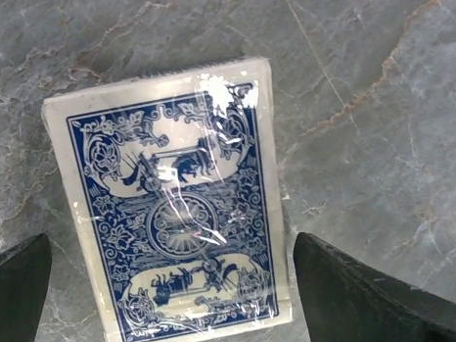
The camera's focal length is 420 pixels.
Along the camera's viewing axis, the blue-backed card deck seen at (162, 139) is 0.125 m out.
The width across the blue-backed card deck seen at (162, 139) works out to 0.063 m.
